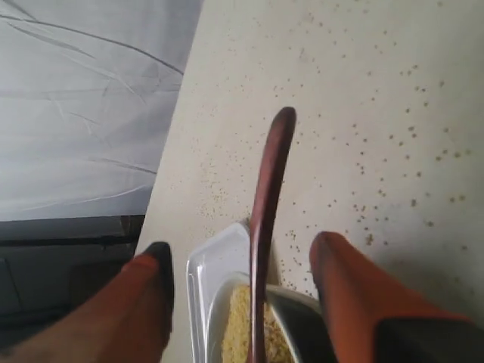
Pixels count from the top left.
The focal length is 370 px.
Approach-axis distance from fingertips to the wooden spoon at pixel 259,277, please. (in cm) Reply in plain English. The gripper's remaining advance to be level with the wooden spoon at pixel 259,277 is 2.0 cm.
